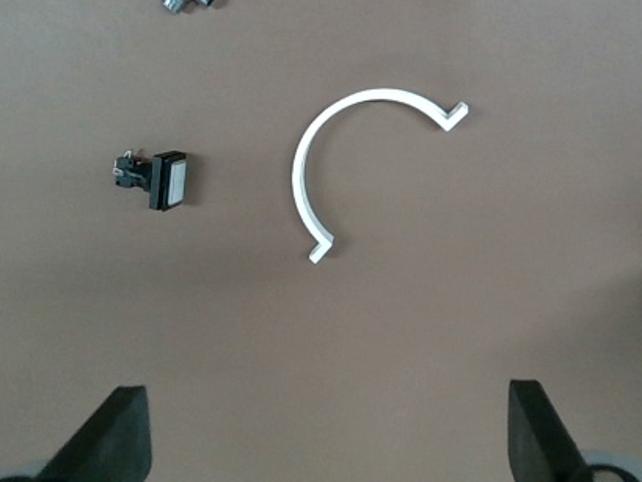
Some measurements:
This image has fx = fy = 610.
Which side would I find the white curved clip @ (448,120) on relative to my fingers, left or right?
Right.
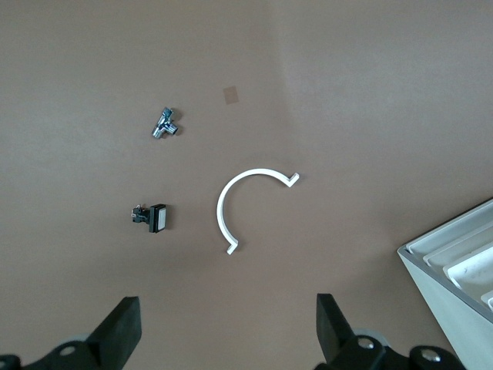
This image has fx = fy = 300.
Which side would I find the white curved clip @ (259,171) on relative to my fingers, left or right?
Right.
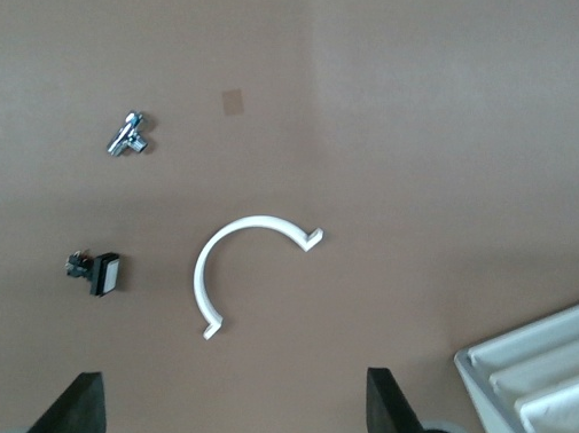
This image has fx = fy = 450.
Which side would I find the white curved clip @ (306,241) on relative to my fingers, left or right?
Right.
